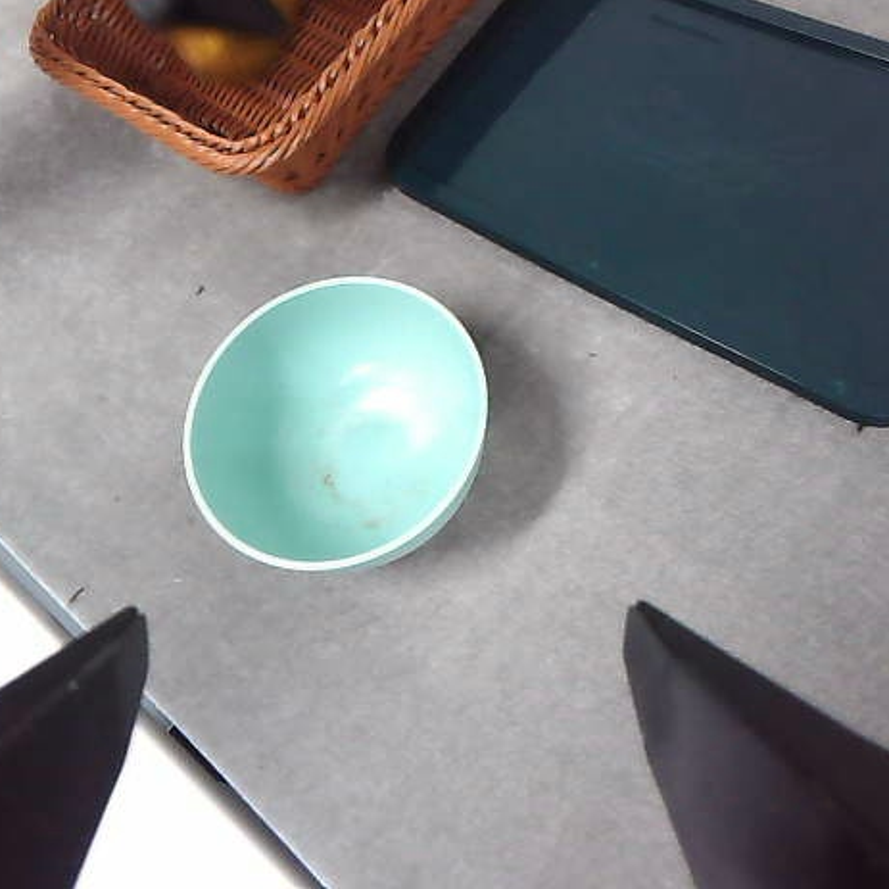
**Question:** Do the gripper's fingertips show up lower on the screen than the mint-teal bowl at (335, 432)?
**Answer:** Yes.

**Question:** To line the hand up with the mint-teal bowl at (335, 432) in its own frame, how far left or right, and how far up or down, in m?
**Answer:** Move 0.023 m left and 0.069 m down.

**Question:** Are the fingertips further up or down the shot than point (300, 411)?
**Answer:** In the shot, the fingertips appear further down.

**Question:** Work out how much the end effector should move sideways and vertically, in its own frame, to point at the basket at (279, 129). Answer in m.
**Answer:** Shift 0.047 m left and 0.055 m up.

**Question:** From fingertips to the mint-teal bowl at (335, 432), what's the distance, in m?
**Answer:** That's about 0.260 m.

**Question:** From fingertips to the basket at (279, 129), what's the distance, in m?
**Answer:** That's about 0.309 m.

